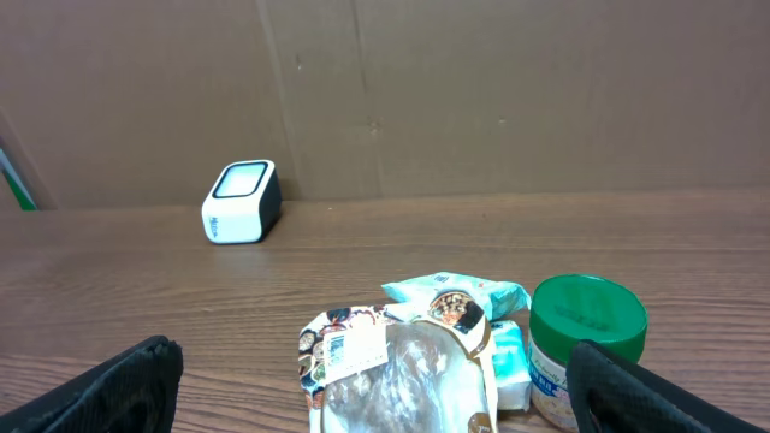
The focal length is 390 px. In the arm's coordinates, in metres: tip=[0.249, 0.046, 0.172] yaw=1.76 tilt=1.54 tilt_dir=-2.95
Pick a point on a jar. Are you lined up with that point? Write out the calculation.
Jar: pixel (587, 308)
Spot straight below the gripper: below the image
Gap right in the image ≈ 0.115 m
Gap up in the image ≈ 0.123 m
Image right, in the arm's axes = (cos(yaw), sin(yaw)) = (cos(1.76), sin(1.76)) = (-0.188, 0.982)
Image up, in the arm's axes = (-sin(yaw), cos(yaw)) = (-0.982, -0.188)
Move = gap right × image right + gap up × image up = 0.115 × (-0.188, 0.982) + 0.123 × (-0.982, -0.188) = (-0.142, 0.090) m
New position = tip + move = (0.249, 0.046) + (-0.142, 0.090) = (0.107, 0.136) m
Distance to move = √((-0.142)² + 0.090²) = 0.168 m
Lined up (within 0.02 m)? 0.168 ≥ 0.02, so no
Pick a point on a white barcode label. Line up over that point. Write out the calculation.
White barcode label: pixel (351, 350)
Spot straight below the gripper: below the image
Gap right in the image ≈ -0.039 m
Gap up in the image ≈ 0.136 m
Image right, in the arm's axes = (cos(yaw), sin(yaw)) = (cos(1.76), sin(1.76)) = (-0.188, 0.982)
Image up, in the arm's axes = (-sin(yaw), cos(yaw)) = (-0.982, -0.188)
Move = gap right × image right + gap up × image up = -0.039 × (-0.188, 0.982) + 0.136 × (-0.982, -0.188) = (-0.126, -0.064) m
New position = tip + move = (0.249, 0.046) + (-0.126, -0.064) = (0.123, -0.018) m
Distance to move = √((-0.126)² + (-0.064)²) = 0.141 m
Lined up to begin with (within 0.02 m)? 0.141 ≥ 0.02, so no
